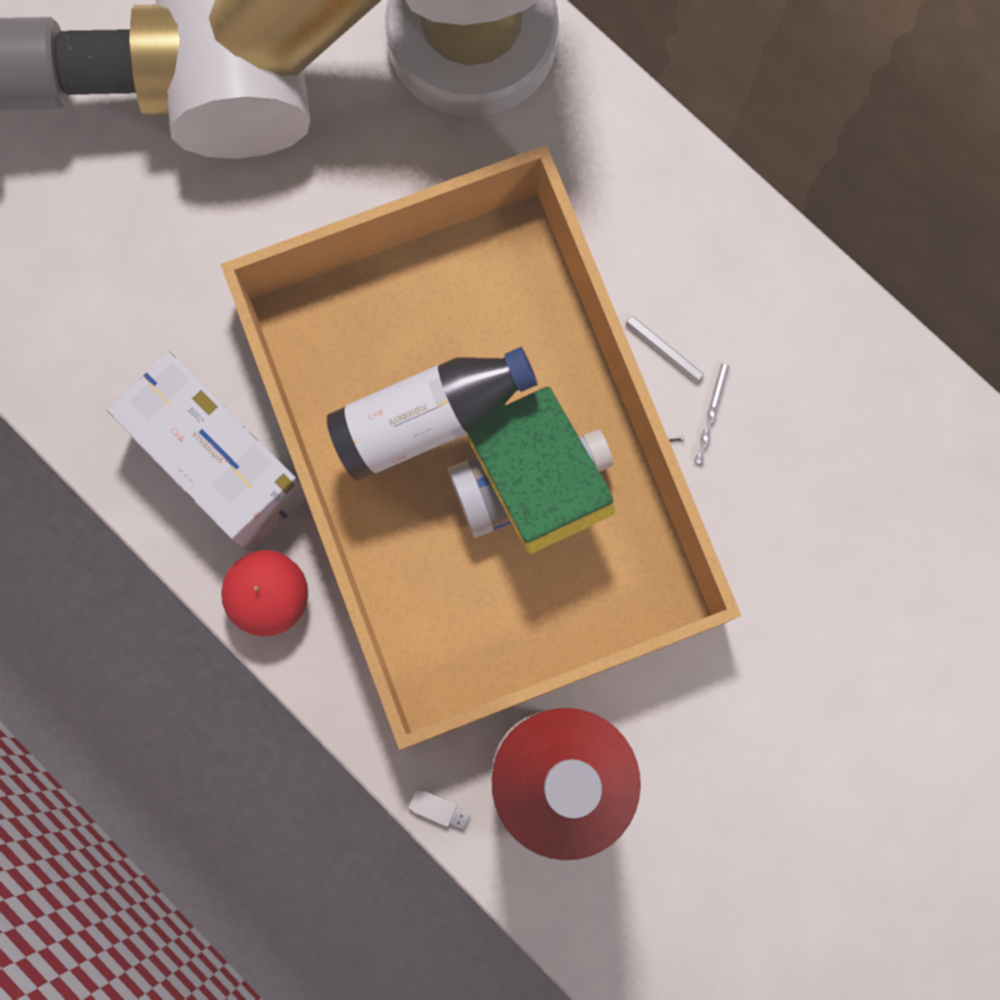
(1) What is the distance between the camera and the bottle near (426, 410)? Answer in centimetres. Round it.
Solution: 97 cm
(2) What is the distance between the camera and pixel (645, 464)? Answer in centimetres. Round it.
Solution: 108 cm
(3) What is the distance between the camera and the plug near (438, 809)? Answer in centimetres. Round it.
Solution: 103 cm
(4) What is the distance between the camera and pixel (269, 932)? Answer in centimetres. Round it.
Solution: 167 cm
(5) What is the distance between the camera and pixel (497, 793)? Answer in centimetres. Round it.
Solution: 81 cm
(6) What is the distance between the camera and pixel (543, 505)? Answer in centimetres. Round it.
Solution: 98 cm
